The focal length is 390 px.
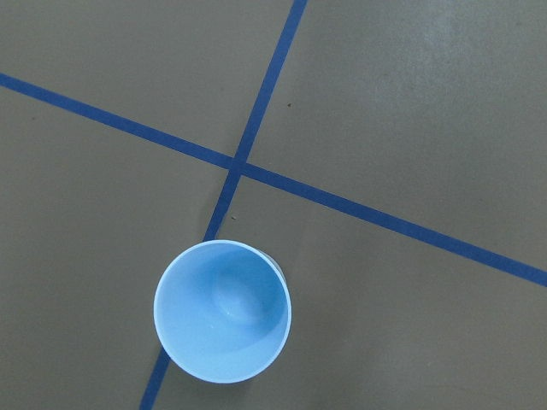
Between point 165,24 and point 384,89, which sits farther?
point 165,24

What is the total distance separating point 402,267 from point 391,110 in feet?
0.379

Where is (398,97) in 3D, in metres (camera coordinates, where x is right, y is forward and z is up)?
(0.092, 0.290, 0.078)

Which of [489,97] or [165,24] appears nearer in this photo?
[489,97]

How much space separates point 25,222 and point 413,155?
31.2 centimetres

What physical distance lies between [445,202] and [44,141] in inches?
12.56

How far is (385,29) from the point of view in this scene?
0.292 meters

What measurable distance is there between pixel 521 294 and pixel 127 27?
1.178 ft

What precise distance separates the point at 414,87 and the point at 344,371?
0.214m

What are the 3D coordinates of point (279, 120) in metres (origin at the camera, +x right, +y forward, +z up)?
(0.004, 0.300, 0.063)

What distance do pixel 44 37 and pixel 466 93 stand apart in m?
0.337

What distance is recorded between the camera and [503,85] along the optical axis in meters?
0.281

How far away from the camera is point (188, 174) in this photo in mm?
308

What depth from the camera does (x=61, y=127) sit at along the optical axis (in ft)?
1.056

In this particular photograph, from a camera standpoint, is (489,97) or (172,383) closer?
(489,97)

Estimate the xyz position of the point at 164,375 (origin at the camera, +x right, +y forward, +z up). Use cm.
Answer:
(-8.5, 30.5, -13.3)

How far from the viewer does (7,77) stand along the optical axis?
32.8cm

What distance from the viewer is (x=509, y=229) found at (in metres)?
0.278

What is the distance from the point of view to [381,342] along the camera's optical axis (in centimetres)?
28.6

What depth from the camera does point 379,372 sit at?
0.286 m

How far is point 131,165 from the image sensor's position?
1.029 feet
